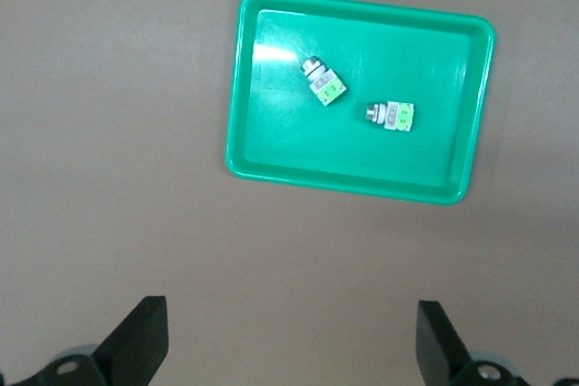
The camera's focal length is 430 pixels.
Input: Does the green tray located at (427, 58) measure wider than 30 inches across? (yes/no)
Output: no
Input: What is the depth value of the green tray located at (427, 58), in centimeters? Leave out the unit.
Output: 57.9
